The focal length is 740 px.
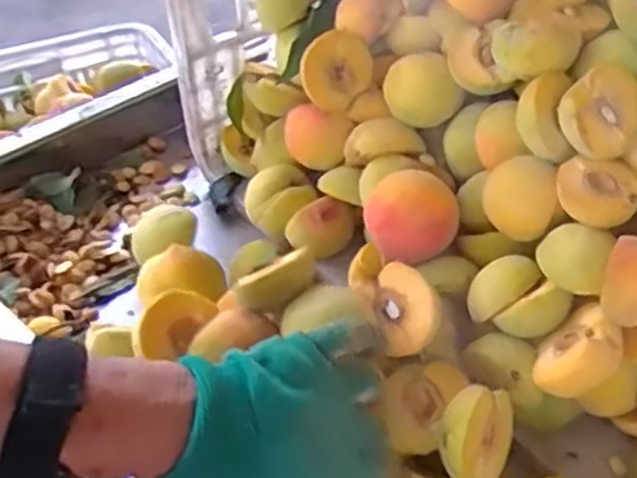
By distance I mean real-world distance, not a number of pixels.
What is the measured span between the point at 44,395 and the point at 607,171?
13.15 inches

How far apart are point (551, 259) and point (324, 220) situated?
0.622 feet

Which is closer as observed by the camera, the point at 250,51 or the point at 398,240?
the point at 398,240

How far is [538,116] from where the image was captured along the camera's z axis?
1.529ft

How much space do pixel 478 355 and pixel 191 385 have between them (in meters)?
0.182

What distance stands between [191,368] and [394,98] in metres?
0.268

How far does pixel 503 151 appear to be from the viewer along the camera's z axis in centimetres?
49.6

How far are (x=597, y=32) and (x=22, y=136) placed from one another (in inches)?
19.39

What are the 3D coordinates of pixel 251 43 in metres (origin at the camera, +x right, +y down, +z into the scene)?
(-0.056, -0.173, 0.664)

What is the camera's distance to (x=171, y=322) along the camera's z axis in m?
0.495

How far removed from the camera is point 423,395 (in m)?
0.467

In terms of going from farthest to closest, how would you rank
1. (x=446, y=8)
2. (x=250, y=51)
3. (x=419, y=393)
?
(x=250, y=51) > (x=446, y=8) > (x=419, y=393)

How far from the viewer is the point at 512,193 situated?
1.556 feet

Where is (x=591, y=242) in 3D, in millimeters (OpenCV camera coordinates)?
(171, 2, 441)

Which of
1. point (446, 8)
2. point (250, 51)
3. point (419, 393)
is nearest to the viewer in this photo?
point (419, 393)

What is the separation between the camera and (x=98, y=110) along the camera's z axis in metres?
0.723

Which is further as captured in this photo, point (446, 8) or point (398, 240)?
point (446, 8)

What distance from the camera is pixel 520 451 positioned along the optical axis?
48.3 centimetres

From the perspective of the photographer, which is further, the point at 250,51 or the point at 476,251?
the point at 250,51

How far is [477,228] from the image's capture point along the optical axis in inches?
20.51

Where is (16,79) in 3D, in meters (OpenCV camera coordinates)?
(-0.441, -0.243, 1.204)

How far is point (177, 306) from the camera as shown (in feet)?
1.619

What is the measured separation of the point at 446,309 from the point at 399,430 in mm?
86
